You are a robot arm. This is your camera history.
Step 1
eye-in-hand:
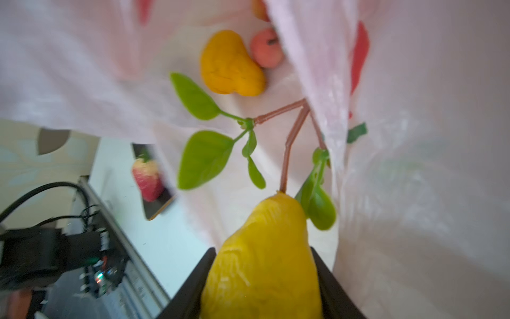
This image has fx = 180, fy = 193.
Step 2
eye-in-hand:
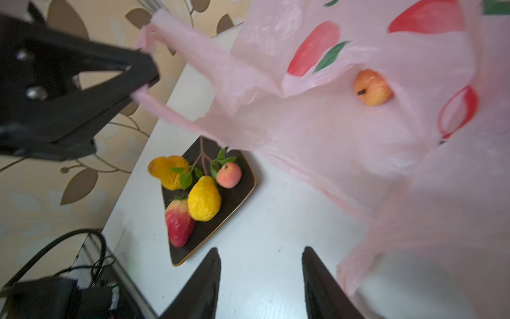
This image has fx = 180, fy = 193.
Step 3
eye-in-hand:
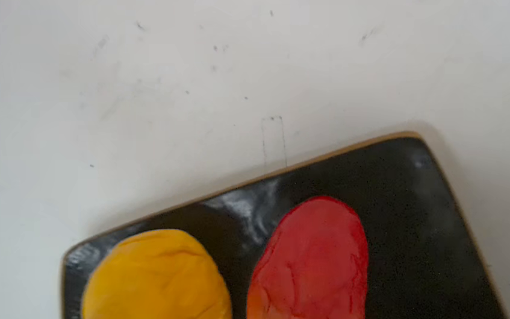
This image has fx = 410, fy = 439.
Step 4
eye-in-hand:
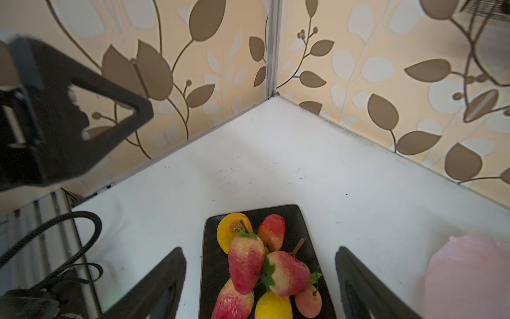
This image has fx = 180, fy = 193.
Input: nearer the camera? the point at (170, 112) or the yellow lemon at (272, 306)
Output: yellow lemon at (272, 306)
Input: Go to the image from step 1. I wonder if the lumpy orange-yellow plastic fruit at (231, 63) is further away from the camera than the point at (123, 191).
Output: Nope
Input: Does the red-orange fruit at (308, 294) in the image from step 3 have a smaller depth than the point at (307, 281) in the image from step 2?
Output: Nope
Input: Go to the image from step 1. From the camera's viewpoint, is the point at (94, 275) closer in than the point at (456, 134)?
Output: Nope
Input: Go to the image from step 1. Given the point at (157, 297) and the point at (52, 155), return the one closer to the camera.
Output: point at (157, 297)
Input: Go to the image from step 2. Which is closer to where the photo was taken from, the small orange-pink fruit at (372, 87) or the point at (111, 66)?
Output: point at (111, 66)
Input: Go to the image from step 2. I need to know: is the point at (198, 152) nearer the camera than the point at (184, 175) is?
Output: Nope
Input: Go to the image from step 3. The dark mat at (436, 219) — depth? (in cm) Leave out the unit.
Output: 18.1
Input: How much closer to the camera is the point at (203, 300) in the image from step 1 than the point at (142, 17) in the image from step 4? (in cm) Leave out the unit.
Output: 32.1
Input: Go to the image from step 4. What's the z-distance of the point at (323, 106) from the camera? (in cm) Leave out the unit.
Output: 67.5
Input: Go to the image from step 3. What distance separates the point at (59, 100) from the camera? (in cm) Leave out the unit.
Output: 27.6
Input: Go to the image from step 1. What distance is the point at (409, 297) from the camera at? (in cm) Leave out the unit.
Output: 13.2
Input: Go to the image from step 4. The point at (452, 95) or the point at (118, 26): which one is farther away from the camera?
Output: point at (452, 95)
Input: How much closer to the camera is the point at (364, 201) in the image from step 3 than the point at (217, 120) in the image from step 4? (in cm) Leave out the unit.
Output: 49.0
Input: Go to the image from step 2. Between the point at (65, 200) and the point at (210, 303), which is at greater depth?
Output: point at (65, 200)
